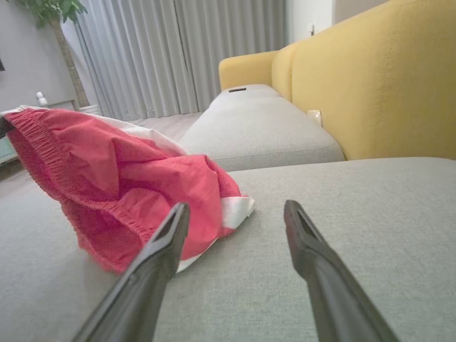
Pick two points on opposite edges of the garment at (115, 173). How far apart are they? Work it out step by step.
Physical size ~ 13.0 cm
Edges: (69, 220), (158, 131)
Size in pixels = sqrt((158 - 69)**2 + (220 - 131)**2) = 126 px
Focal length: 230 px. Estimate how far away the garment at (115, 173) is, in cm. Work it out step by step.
Distance from the camera = focal length * physical size / size in pixels = 230 * 13.0 / 126 = 23.7 cm
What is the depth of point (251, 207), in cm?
30.2
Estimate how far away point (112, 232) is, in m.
0.240
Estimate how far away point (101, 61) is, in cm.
358.9
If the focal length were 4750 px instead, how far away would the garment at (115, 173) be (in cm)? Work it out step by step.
Distance from the camera = focal length * physical size / size in pixels = 4750 * 13.0 / 126 = 490.1 cm
